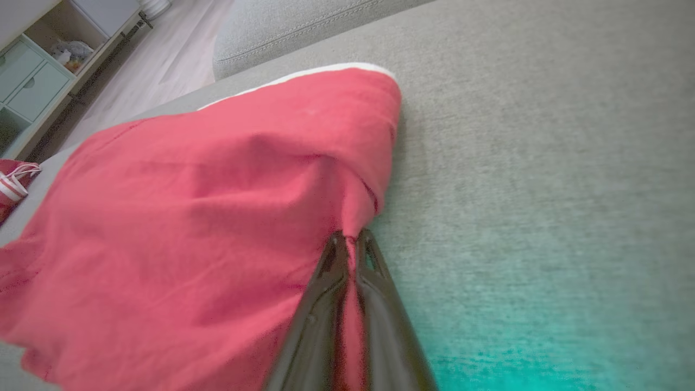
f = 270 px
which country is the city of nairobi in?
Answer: nairobi is in kenya.
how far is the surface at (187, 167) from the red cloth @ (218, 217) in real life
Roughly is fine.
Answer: Straight line: 24 millimeters.
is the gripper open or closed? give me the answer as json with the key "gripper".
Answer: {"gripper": "closed"}
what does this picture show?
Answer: a close-up of a gripper holding a pinkish-red cloth on a grey sofa.
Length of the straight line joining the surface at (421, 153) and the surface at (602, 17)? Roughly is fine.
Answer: Just about 126 millimeters.
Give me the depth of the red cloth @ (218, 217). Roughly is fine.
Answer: I'd say 90 millimeters.
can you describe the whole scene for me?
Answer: a gripper is pinching a pinkish-red piece of fabric that's lying on a light grey couch. there's another red item with white stripes or strings at the left edge. in the background you can see a pale wood-look floor and a low cabinet with drawers and open shelves.
